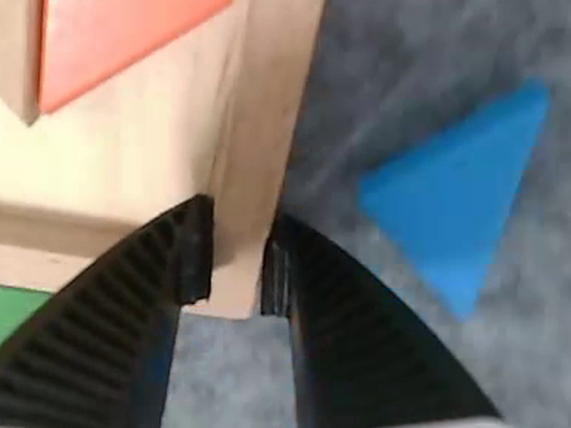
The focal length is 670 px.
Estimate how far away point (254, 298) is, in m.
0.123
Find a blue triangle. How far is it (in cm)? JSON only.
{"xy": [440, 199], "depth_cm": 11.3}
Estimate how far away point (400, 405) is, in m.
0.082
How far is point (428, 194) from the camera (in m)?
0.113
